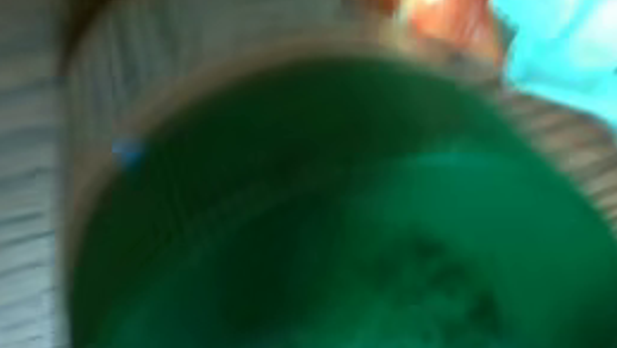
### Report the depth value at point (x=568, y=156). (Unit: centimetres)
18.5 centimetres.

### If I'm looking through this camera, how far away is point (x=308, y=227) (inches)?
2.9 inches.

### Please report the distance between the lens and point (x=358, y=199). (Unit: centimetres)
7.3 centimetres.

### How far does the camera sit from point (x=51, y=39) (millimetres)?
141 millimetres.

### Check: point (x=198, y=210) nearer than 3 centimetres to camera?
No.

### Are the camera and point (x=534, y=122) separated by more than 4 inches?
Yes.

